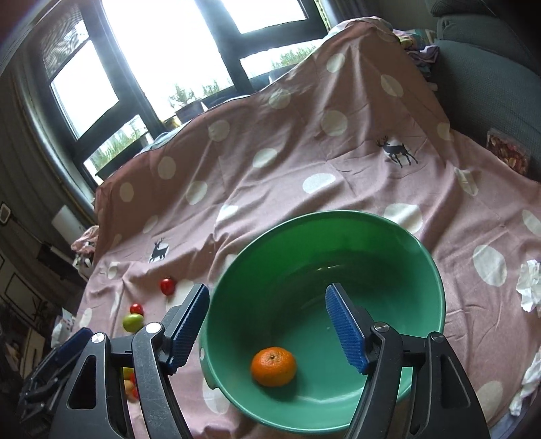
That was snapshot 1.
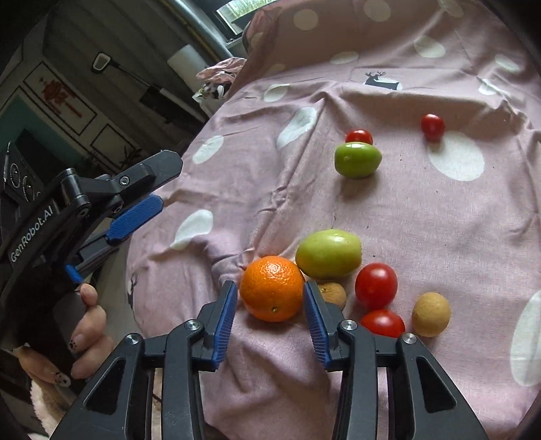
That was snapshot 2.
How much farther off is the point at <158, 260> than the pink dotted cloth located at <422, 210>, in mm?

122

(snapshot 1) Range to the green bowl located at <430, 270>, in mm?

125

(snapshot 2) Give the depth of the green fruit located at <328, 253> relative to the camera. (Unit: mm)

126

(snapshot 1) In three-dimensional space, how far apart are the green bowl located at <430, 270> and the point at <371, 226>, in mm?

78

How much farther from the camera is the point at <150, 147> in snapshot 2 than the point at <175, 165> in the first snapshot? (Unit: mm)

1236

